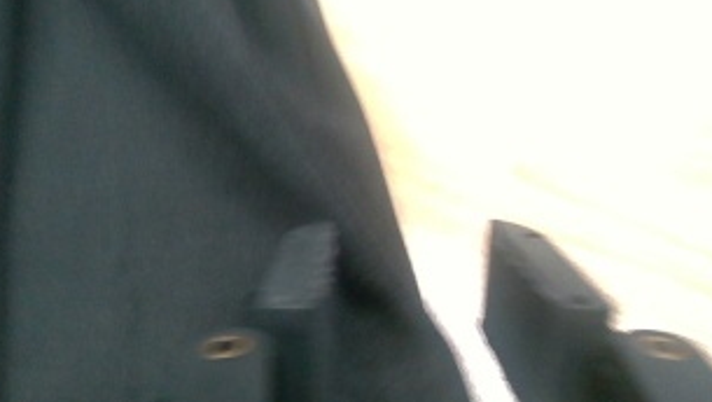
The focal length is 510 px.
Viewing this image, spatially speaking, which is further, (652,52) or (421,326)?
(652,52)

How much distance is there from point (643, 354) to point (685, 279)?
101 mm

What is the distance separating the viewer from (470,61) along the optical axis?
0.186 metres

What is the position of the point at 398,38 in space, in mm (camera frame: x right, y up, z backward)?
(16, 60, -191)

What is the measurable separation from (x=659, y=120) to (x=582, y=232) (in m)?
0.054

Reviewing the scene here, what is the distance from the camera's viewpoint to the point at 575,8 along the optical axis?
0.644 ft

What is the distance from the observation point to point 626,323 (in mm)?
141

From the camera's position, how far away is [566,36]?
19.0 centimetres

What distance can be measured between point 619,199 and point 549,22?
76mm

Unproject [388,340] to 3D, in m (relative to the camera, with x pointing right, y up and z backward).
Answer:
(0.009, -0.036, -0.129)

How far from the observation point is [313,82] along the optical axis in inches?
6.89

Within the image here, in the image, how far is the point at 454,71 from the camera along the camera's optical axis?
18.4 cm

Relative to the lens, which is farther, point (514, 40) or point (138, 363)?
point (514, 40)

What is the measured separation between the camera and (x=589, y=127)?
0.565 feet

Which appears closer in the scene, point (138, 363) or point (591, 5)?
point (138, 363)

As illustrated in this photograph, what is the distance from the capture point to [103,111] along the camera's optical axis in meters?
0.178

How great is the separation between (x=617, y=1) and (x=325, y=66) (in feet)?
0.384

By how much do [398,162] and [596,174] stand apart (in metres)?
0.065

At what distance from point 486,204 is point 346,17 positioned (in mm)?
91

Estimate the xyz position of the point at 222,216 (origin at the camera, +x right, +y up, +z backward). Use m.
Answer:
(-0.042, -0.005, -0.162)

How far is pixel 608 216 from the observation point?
0.516ft
